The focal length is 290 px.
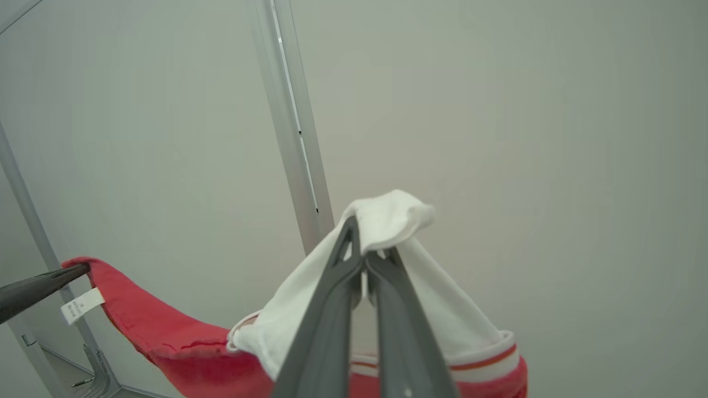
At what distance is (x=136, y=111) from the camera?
2.086 feet

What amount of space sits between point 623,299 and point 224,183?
0.733m

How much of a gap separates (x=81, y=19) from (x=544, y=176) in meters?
0.995

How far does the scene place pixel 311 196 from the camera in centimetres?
55.1

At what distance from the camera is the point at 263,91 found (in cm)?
52.3

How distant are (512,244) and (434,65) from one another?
301mm

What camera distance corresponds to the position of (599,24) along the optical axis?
13.62 inches

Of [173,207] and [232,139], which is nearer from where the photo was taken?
[232,139]

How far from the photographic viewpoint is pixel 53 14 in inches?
25.13

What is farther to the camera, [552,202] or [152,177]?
[152,177]

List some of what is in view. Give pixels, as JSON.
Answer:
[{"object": "white sleeve", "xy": [389, 215]}]

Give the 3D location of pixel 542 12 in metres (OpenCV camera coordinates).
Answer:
(0.246, -0.244, 0.364)

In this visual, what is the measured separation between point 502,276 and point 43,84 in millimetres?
1187

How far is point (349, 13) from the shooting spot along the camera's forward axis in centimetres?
44.4

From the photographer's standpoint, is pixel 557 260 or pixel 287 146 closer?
pixel 557 260

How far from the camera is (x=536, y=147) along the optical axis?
0.405m

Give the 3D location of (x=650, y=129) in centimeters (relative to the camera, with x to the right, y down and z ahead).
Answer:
(38.3, -9.0, 35.4)

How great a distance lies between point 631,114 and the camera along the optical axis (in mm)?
357
